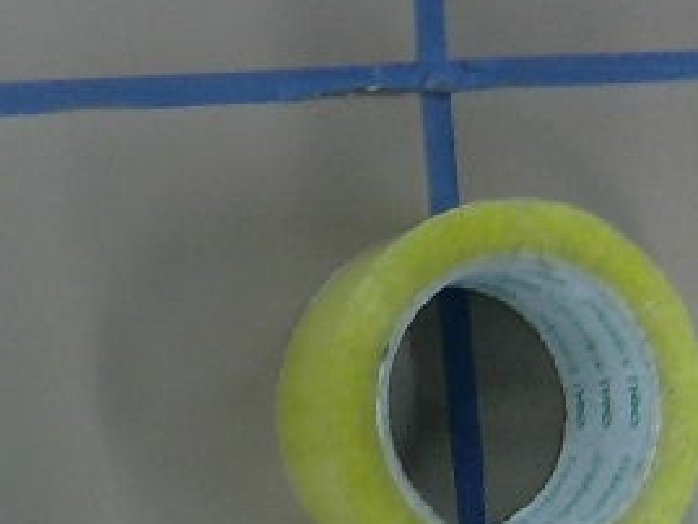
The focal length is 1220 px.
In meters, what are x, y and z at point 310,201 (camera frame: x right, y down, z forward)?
(-0.012, -0.018, 0.365)

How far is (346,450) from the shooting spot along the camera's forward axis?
12.02 inches

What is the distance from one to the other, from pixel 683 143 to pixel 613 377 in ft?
0.306

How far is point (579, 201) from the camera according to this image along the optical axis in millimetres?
391

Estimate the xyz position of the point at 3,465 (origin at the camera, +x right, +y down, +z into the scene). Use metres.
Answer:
(-0.096, 0.056, 0.327)

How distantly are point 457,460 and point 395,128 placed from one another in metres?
0.102

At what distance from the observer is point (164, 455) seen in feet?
1.116

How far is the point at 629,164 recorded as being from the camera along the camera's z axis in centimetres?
39.8

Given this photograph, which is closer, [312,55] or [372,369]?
[372,369]

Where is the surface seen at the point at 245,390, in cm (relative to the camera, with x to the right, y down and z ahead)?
(-3.0, 3.7, 35.0)

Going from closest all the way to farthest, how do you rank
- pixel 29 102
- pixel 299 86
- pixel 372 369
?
pixel 372 369, pixel 29 102, pixel 299 86

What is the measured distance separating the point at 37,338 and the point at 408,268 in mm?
106

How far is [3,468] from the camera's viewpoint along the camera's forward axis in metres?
0.327

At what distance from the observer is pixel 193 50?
0.361 m

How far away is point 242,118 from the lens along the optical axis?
1.190ft

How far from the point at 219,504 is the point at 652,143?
0.178 m

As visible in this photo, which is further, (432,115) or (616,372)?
(432,115)

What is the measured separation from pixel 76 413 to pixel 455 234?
0.379 ft

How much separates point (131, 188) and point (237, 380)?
63 mm

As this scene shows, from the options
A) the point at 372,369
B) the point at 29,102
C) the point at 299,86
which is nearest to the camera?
the point at 372,369

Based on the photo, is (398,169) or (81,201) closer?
(81,201)

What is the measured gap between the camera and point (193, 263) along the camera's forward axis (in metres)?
0.351

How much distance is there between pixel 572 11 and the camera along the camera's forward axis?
0.399 metres
